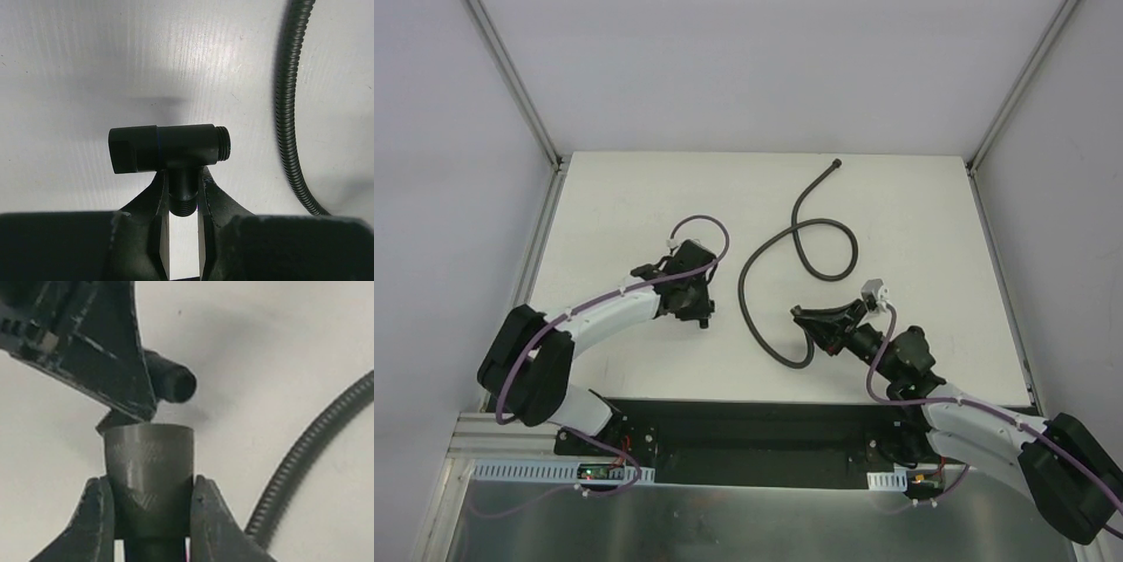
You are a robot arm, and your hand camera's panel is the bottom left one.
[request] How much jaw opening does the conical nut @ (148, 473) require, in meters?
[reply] 0.019
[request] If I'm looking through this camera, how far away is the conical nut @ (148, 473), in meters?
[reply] 0.137
